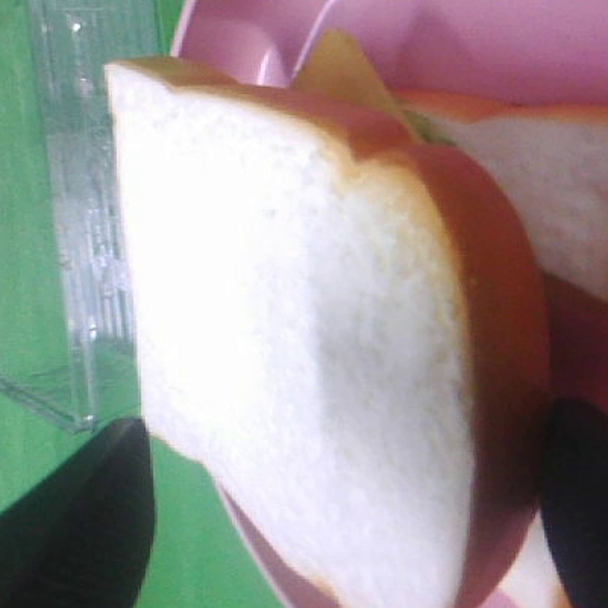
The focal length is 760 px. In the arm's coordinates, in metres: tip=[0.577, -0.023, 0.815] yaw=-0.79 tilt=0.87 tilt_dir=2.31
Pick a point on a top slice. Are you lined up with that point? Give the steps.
Top slice: at (307, 357)
Where the gripper would land, going straight down: (379, 443)
Error right in the image ~ -0.021 m
Error up in the image ~ 0.007 m
Image right, in the arm's axes = (cos(yaw), sin(yaw)) = (cos(-0.79), sin(-0.79)) = (0.704, -0.710)
Image up, in the arm's axes = (-sin(yaw), cos(yaw)) = (0.710, 0.704)
Move = error right * image right + error up * image up = -0.021 * (0.704, -0.710) + 0.007 * (0.710, 0.704) = (-0.010, 0.020) m
New position = tip + move = (0.577, -0.023) + (-0.010, 0.020) = (0.567, -0.003) m
Length of the move = sqrt((-0.010)**2 + 0.020**2) = 0.022 m
Lined up (within 0.02 m)? 0.022 >= 0.02, so no
